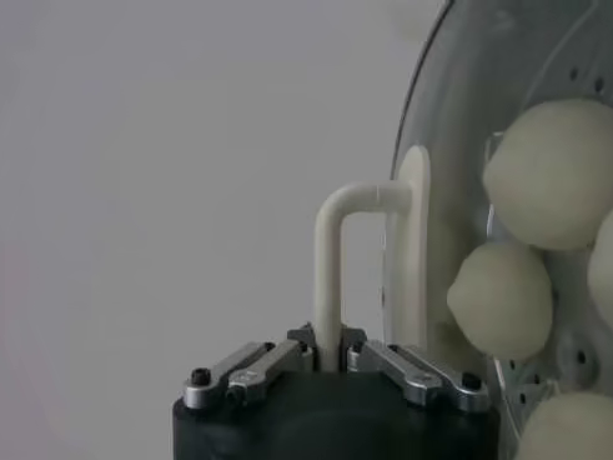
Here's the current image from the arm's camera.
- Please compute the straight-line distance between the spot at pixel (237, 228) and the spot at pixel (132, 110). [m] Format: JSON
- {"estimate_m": 0.197}
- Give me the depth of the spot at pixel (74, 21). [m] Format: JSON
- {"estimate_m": 0.512}
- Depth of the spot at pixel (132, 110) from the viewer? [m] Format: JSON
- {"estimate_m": 0.511}
